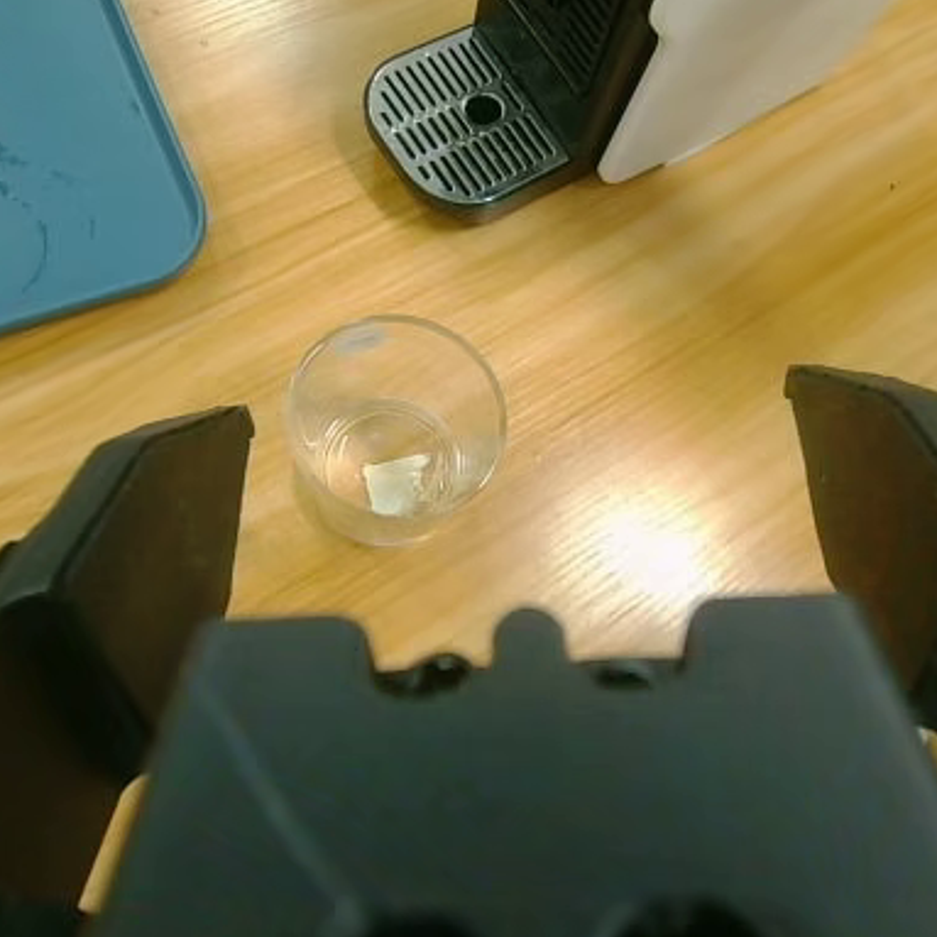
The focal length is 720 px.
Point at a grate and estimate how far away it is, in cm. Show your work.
Position in the image: (451, 116)
Edge pixels: (407, 53), (508, 194)
Size in the image = √((508 - 407)² + (194 - 53)²) = 173 px
Real size ≈ 8.2 cm
Distance from the camera = focal length × real size / size in the image = 720 × 8.2 / 173 = 34.1 cm
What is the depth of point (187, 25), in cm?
34.7
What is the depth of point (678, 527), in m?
0.339
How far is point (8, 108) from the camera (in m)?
0.315
